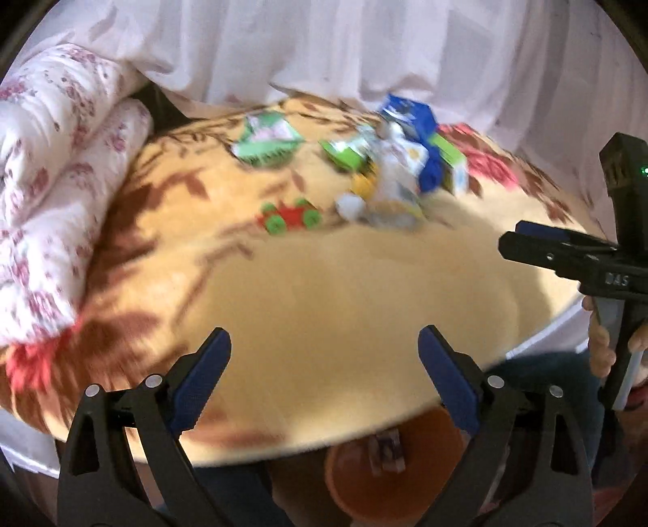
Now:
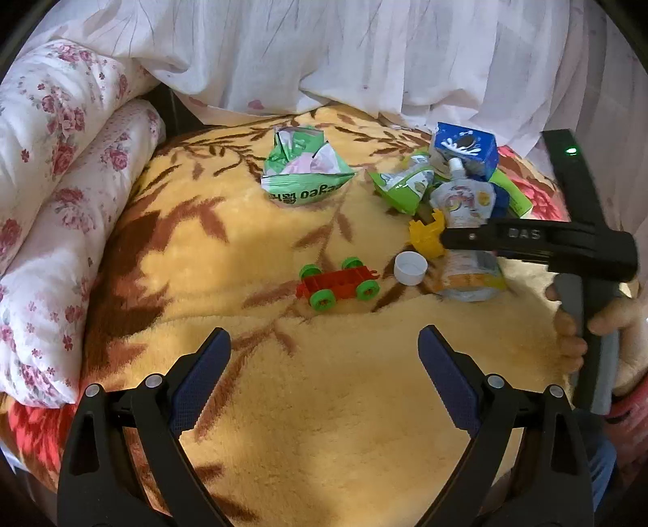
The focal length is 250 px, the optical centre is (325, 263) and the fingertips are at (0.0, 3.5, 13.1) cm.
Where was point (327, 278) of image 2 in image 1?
[281, 212]
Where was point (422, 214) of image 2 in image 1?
[364, 170]
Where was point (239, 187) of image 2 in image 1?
[217, 159]
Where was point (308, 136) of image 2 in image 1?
[271, 117]
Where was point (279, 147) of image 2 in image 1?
[248, 128]
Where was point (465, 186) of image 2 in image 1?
[399, 143]
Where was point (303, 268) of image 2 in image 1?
[262, 205]
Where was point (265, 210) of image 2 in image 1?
[237, 174]
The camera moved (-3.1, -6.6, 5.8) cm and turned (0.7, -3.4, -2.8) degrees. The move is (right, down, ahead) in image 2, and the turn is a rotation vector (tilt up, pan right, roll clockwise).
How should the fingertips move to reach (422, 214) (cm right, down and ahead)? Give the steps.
Same point in image 1: (364, 170)
Lens distortion: small
With the camera's turn undone = (364, 170) rotated by (-0.7, 3.4, 2.8) degrees = (384, 175)
Shift in y = 175 - 214 = -39 px
Pixels from centre = 175 - 263 = -88 px
Depth = (focal length · move down - pixels from centre · move ahead) / shift = (250 · (-6.6) - (-88) · 5.8) / (-39) = (-1650 - (-510.4)) / (-39) = -1139.6 / (-39) = 29.2 cm
Right of the camera ≈ 12.1 cm
Down from the camera ≈ -6.2 cm
From the fingertips = (right, down, depth) - fingertips = (12.1, -6.2, 29.2) - (0.0, 3.5, 13.1) = (12.1, -9.7, 16.1) cm
Between the fingers? no
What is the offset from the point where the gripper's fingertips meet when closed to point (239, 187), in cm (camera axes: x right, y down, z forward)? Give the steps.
Same point in image 1: (217, 159)
Lens distortion: too large to triangulate
Depth ≈ 28.6 cm
Right of the camera ≈ -10.7 cm
Down from the camera ≈ -9.5 cm
From the fingertips = (right, down, depth) - fingertips = (-10.7, -9.5, 28.6) - (0.0, 3.5, 13.1) = (-10.7, -13.0, 15.5) cm
Between the fingers? no
